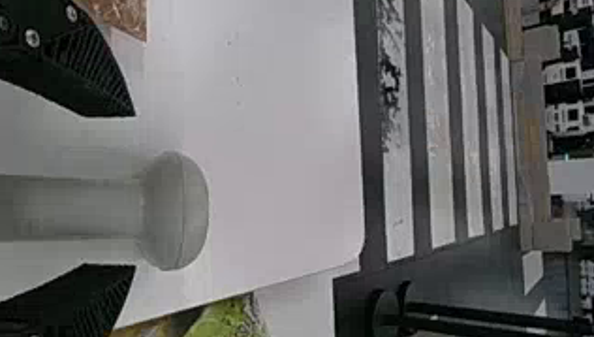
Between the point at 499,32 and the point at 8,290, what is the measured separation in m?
6.06

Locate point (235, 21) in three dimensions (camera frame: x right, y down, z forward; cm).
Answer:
(-5.4, -12.7, 35.8)

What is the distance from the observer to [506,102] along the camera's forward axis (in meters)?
5.46

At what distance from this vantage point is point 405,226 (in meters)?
2.55

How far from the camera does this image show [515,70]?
19.720 feet

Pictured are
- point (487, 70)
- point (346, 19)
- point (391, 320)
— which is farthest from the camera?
point (487, 70)

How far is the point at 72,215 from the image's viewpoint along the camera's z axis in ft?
0.67

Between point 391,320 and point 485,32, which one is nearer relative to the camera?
point 391,320

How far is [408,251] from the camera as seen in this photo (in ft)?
8.46

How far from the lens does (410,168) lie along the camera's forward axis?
8.822 ft

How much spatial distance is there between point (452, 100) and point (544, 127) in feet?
13.85

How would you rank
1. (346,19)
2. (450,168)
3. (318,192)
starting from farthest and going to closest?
(450,168) → (346,19) → (318,192)

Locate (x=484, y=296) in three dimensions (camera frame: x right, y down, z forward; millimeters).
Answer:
(1776, 1226, 3958)

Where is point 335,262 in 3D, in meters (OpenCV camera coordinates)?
(0.042, 0.105, 0.455)

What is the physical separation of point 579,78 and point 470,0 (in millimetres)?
5098

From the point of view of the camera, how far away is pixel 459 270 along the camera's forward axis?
3.39 meters

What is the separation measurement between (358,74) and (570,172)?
6953 millimetres

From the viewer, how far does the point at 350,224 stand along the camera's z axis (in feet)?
1.60

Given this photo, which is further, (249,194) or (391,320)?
(391,320)

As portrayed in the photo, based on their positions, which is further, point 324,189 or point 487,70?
point 487,70

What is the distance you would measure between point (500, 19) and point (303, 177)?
608.8cm

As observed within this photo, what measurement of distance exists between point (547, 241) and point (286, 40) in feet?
21.06

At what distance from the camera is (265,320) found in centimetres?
42.4
